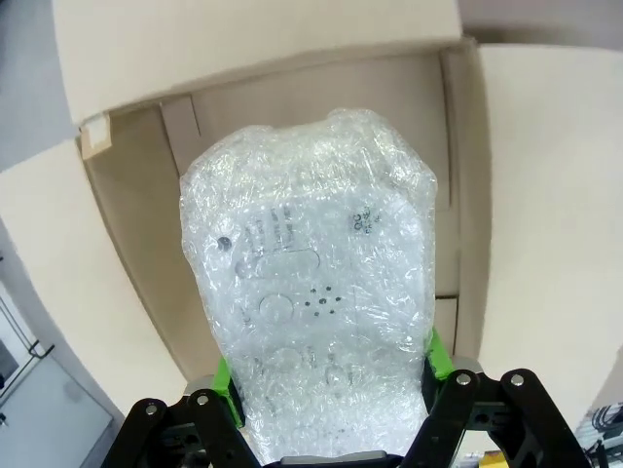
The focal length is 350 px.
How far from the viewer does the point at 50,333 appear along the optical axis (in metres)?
2.064

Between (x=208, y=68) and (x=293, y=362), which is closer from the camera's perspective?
(x=293, y=362)

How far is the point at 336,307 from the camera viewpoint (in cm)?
10.8

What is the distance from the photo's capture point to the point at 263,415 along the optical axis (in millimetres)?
121

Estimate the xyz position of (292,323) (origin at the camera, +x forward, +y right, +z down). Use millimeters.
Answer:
(110, -8, 23)

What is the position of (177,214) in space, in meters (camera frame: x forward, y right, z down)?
(0.312, -0.132, -0.032)

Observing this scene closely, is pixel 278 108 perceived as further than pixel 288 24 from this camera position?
Yes

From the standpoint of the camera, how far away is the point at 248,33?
5.99 inches

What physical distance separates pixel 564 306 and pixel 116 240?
1.032 feet

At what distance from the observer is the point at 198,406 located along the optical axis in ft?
0.309

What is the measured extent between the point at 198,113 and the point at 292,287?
0.783 feet

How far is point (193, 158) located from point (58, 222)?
0.441 ft

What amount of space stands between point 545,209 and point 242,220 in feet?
0.504

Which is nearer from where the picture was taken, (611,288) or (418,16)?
(418,16)

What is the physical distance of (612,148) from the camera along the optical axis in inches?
5.13

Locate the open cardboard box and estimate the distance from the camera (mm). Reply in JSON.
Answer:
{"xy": [127, 235], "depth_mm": 249}

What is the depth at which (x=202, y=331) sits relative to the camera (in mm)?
341

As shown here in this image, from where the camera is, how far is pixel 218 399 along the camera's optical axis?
0.099 meters
